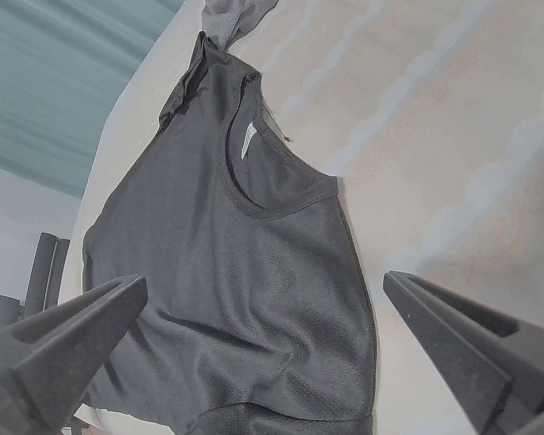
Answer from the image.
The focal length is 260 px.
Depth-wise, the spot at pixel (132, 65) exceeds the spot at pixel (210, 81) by 43 in.
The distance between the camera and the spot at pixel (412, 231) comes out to 5 in.
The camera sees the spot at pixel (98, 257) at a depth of 19 in.
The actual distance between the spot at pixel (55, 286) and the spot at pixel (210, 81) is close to 93 in.
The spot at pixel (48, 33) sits 39 in from the camera.
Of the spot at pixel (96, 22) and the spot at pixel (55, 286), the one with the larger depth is the spot at pixel (55, 286).
